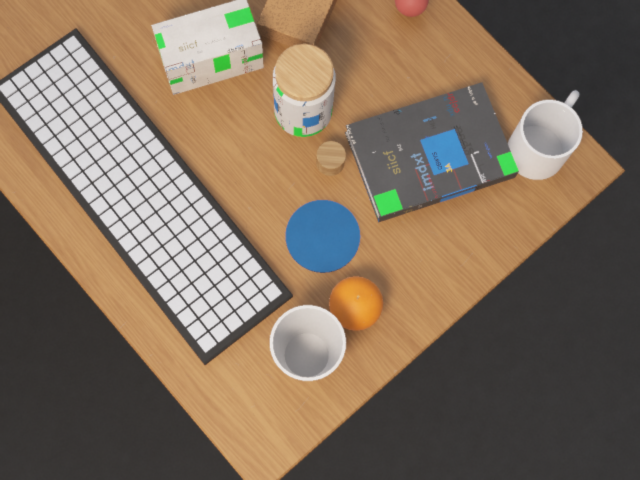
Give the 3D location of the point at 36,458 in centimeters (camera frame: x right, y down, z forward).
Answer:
(-48.0, 37.0, 174.9)

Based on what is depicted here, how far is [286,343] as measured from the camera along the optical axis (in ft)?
3.907

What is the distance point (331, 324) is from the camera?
1.133 metres

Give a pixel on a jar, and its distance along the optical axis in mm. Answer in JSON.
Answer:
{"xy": [303, 90], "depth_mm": 1151}

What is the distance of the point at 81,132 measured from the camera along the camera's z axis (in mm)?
1245

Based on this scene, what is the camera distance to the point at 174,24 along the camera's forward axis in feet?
4.017

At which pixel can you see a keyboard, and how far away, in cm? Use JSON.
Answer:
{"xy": [142, 196], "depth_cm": 122.9}

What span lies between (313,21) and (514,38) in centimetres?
80.2

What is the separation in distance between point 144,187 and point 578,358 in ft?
3.040

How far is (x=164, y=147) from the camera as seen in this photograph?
4.087 ft

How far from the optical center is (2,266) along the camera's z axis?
1832 millimetres

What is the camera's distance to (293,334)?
1189 mm

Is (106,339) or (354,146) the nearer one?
(354,146)

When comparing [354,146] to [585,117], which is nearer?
[354,146]

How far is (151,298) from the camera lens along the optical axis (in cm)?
121.2

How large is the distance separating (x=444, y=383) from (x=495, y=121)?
2.205 feet

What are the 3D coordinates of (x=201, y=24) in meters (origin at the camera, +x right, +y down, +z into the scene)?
(-0.141, -0.256, 1.225)

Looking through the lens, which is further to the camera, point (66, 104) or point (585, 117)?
point (585, 117)

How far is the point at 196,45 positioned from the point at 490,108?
36.2 centimetres
